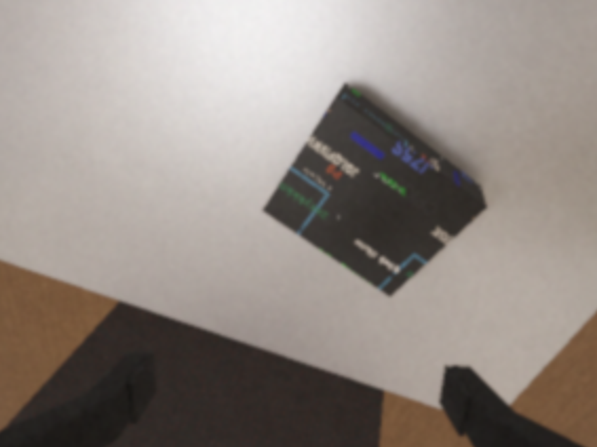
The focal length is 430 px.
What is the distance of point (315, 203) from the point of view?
250 mm

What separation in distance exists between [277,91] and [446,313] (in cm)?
18.6

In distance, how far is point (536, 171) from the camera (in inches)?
9.71

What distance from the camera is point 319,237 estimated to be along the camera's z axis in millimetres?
259

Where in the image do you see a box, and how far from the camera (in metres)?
(374, 195), 0.240 metres

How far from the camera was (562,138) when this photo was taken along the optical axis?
0.237m

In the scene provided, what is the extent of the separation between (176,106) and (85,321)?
68.85 inches

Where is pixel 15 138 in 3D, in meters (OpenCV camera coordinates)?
(-0.200, -0.057, 0.315)

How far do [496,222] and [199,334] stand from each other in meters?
0.654

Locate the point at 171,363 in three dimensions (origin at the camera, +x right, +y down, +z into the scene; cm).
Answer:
(-22.3, 25.2, 72.3)

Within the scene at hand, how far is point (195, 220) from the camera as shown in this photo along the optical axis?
0.312 m

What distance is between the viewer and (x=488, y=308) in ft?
0.956

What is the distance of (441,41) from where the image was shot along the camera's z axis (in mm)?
231

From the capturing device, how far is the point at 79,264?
0.360m
